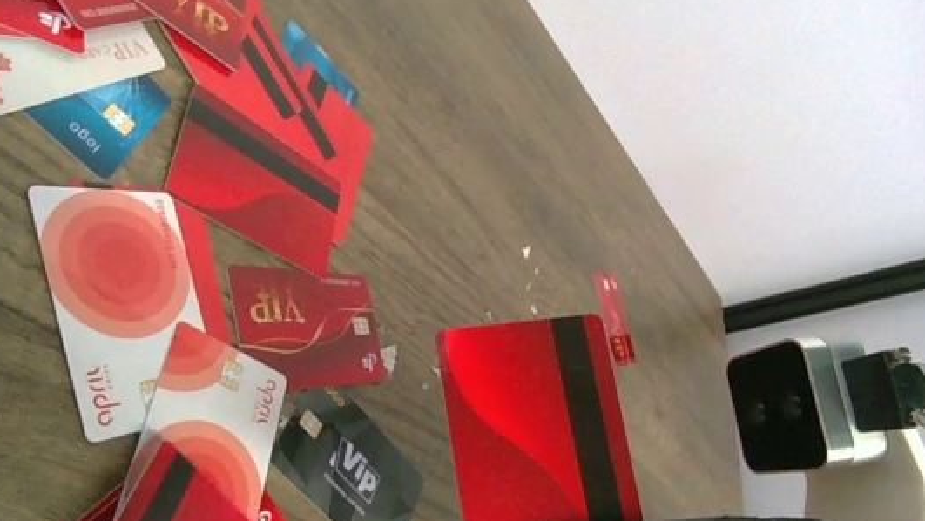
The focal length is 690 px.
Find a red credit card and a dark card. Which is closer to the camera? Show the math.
Red credit card: pixel (532, 398), depth ~ 19.5 cm
Dark card: pixel (335, 453), depth ~ 30.0 cm
Comparison: 19.5 < 30.0
Closer to the camera: red credit card
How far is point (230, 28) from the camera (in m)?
0.306
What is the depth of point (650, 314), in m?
0.699
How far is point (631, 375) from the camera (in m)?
0.610
